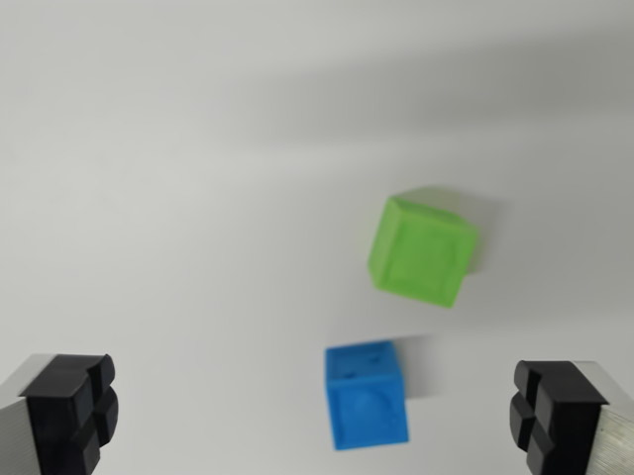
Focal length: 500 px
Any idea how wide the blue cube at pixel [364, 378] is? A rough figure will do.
That'd be about 5 centimetres.
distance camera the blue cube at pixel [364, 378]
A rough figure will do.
It's roughly 35 centimetres from the lens.
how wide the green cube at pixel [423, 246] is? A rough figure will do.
7 centimetres
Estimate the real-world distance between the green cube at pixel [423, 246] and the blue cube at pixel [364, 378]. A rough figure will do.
I get 10 centimetres.
